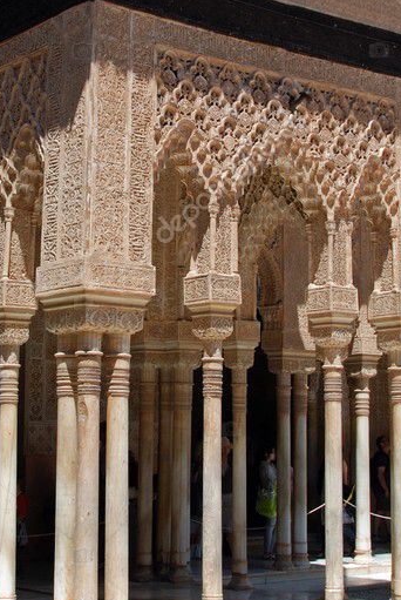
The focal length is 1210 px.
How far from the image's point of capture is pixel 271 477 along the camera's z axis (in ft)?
44.2

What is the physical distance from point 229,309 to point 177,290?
11.4 feet

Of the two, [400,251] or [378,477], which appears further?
[378,477]

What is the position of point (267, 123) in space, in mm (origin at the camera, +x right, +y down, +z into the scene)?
(502, -1310, 8995)

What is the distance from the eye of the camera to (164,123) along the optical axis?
27.4 ft

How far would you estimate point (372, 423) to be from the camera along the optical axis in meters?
17.2

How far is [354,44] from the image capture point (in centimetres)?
967

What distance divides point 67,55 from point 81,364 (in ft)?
6.88

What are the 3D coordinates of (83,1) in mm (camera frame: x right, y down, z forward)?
(-783, -2001, 8051)

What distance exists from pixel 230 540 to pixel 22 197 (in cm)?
629

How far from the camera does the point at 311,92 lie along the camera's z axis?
9.32 meters

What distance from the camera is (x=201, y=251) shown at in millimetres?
8645

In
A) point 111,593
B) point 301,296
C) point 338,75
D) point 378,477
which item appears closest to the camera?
point 111,593

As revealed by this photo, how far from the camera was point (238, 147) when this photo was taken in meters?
8.76

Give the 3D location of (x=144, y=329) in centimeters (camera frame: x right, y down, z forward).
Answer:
(-55, 29, 1194)

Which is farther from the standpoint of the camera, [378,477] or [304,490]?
[378,477]

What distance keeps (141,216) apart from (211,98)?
1152 millimetres

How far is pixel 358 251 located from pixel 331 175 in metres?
4.32

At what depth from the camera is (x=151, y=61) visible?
8268mm

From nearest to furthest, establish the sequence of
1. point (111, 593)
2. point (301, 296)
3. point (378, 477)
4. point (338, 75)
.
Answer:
1. point (111, 593)
2. point (338, 75)
3. point (301, 296)
4. point (378, 477)

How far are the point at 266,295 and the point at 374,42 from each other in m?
3.79

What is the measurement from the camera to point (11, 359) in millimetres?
8756
